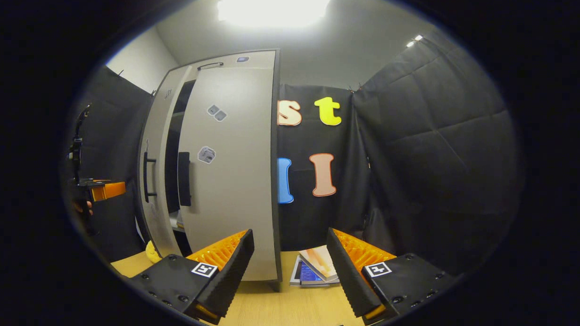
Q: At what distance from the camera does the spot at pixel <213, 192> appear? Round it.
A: 14 in
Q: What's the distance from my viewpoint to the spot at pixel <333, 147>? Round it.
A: 41 in
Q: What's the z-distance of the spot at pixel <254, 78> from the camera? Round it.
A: 16 in
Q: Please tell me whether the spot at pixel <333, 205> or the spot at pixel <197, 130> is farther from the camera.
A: the spot at pixel <333, 205>
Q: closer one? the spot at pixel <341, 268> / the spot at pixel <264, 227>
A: the spot at pixel <341, 268>
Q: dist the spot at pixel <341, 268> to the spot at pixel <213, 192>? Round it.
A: 15 in
